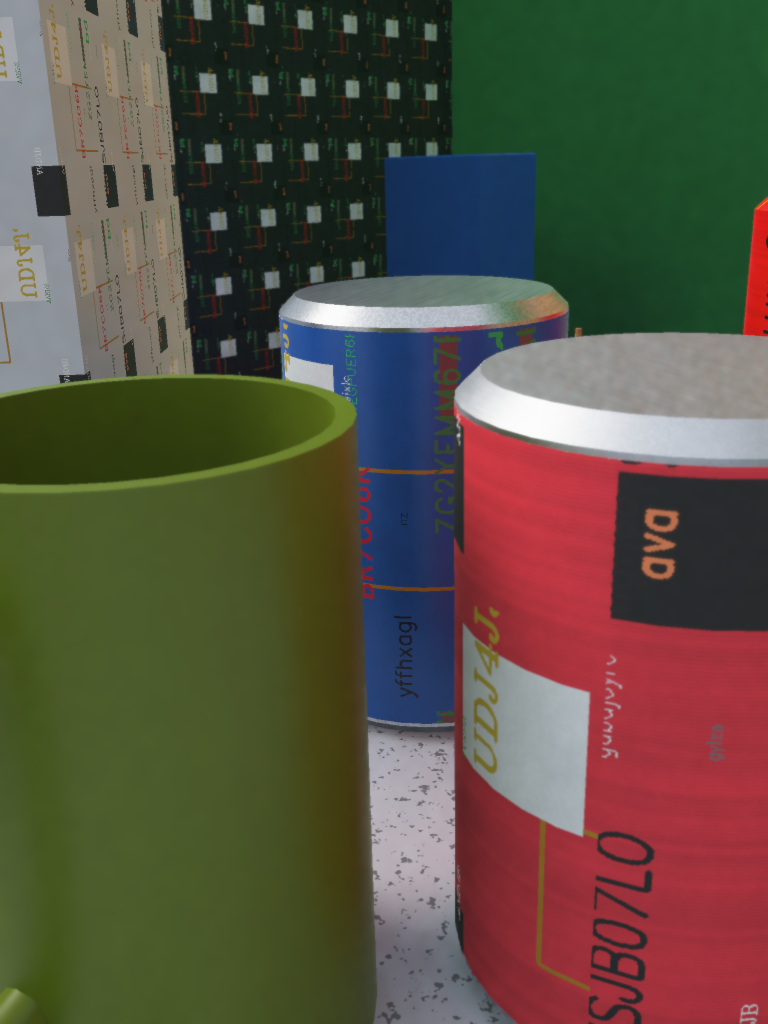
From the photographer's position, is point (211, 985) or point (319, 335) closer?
point (211, 985)

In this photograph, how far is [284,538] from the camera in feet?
0.417

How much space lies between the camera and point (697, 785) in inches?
5.40

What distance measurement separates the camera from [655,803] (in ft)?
0.459

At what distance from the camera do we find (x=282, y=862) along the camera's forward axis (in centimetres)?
14.0

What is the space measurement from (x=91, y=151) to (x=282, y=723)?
0.206 m

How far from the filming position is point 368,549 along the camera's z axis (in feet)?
0.803

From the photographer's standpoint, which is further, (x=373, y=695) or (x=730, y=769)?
(x=373, y=695)

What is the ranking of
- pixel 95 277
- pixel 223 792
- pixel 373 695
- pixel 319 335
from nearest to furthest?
pixel 223 792 → pixel 319 335 → pixel 373 695 → pixel 95 277

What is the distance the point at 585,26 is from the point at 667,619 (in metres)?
3.470

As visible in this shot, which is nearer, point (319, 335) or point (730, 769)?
point (730, 769)

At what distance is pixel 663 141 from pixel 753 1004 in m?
3.282

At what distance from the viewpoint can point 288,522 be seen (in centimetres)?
12.7

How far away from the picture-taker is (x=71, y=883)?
132 millimetres

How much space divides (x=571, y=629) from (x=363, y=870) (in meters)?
0.056

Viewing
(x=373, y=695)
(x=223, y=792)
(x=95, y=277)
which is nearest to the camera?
(x=223, y=792)

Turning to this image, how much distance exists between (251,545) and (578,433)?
4.4 centimetres

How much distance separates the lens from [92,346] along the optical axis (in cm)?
27.5

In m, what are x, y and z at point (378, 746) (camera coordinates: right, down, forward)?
(-0.001, 0.060, 0.257)

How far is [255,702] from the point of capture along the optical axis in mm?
130

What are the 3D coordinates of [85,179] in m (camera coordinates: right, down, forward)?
(-0.081, -0.091, 0.273)

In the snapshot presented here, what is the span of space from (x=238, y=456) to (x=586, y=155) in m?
3.391

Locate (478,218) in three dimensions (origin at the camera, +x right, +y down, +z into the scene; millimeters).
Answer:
(211, -655, 2240)
